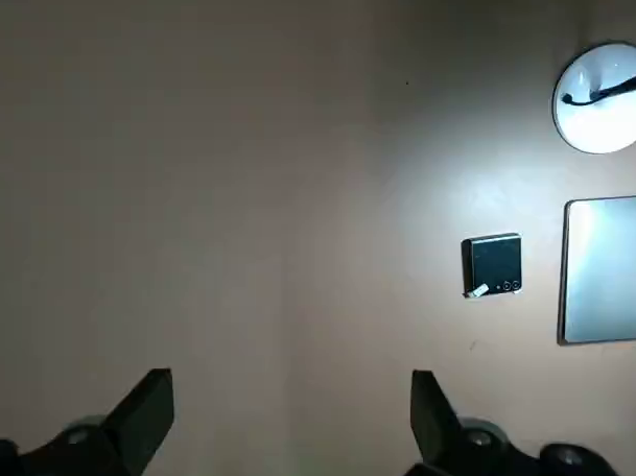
what's the real distance the spot at pixel [242, 71] to the spot at pixel [576, 449]
Answer in inches. Roughly is fine. Tell me briefly.
About 22 inches apart.
Pick the farther one: the spot at pixel [499, 25] or the spot at pixel [576, 449]. Tell me briefly.
The spot at pixel [499, 25], I'd say.
Compute the depth of the spot at pixel [305, 403] in camera coordinates. Answer in inches. Roughly is fine. Tell me briefly.
The camera is 25 inches from the spot at pixel [305, 403].
Given the spot at pixel [242, 71] and the spot at pixel [352, 412], return the one farther from the camera. Tell me briefly.
The spot at pixel [352, 412] is deeper.
camera to the spot at pixel [494, 41] distance pls
Answer in inches. Roughly is fine. Tell me briefly.
The camera is 21 inches from the spot at pixel [494, 41].
Give the depth of the spot at pixel [422, 243] relative to the camera. Answer in inches. Roughly is fine. Tell me briefly.
About 23 inches from the camera.
